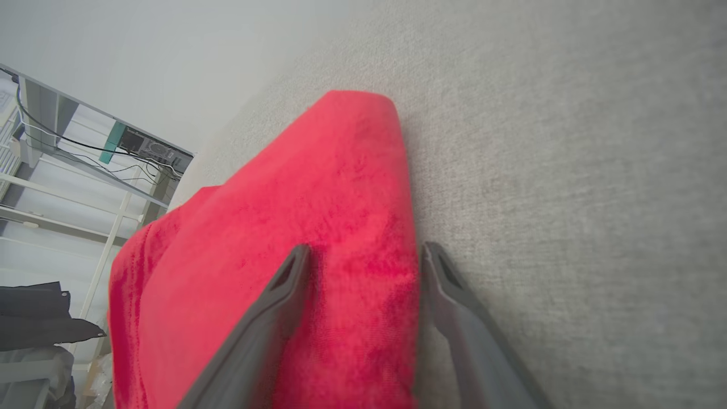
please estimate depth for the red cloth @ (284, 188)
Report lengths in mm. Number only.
136
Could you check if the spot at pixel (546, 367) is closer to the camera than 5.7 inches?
yes
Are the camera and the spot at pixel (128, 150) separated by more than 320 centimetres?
no
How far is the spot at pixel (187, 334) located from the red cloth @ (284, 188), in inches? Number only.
3.3
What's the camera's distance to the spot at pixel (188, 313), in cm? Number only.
13.7
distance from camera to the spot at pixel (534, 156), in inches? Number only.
3.3
